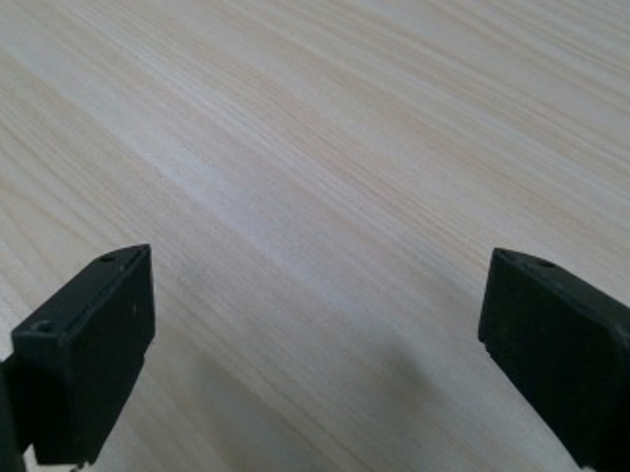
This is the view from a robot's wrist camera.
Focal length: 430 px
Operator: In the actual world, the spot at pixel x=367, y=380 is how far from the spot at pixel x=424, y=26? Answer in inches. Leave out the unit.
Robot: 6.0
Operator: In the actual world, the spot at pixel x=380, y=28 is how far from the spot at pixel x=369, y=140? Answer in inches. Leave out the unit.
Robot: 2.5
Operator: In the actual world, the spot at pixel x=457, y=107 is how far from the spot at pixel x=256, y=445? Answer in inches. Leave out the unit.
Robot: 5.6
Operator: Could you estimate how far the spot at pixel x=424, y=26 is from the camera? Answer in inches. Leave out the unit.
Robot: 7.5
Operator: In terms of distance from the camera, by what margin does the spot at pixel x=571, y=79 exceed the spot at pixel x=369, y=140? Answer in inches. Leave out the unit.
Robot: 1.2
